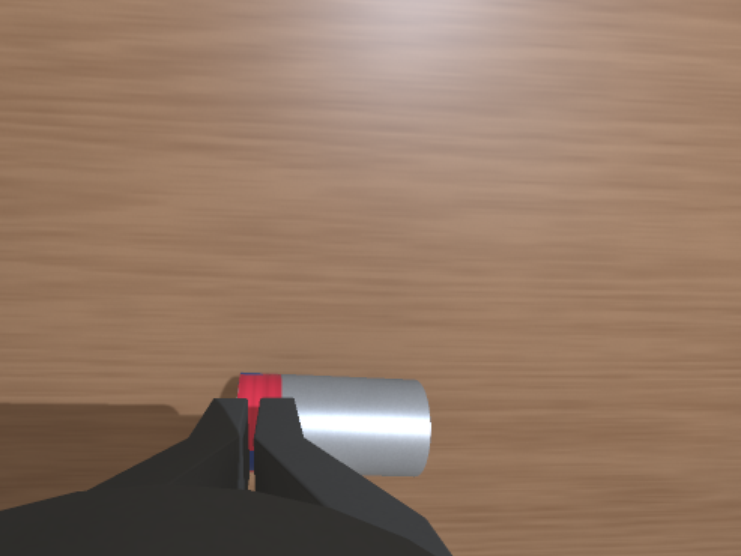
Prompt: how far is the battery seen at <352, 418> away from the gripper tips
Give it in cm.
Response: roughly 3.6 cm

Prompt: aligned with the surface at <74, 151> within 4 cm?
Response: no

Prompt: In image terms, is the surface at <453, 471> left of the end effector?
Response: no

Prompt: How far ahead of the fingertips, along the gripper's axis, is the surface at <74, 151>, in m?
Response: roughly 0.045 m

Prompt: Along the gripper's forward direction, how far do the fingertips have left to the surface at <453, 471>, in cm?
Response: roughly 5.5 cm

